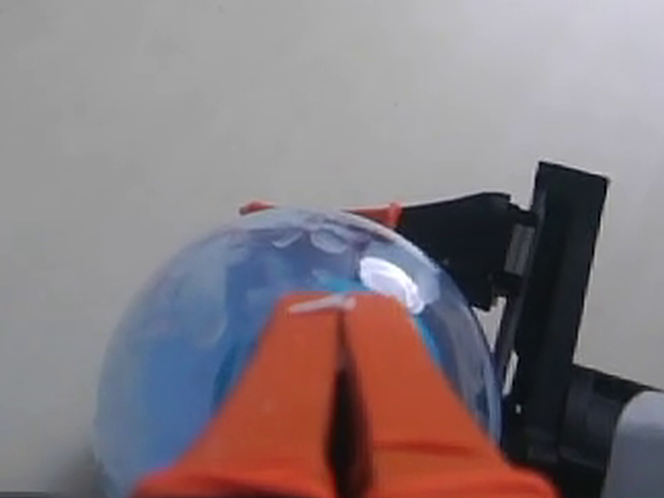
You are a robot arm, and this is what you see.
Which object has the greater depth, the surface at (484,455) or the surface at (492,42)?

The surface at (492,42)

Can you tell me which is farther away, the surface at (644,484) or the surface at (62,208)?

The surface at (62,208)

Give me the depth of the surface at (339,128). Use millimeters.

420 mm

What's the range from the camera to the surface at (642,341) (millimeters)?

423 mm

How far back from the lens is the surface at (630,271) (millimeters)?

432 mm

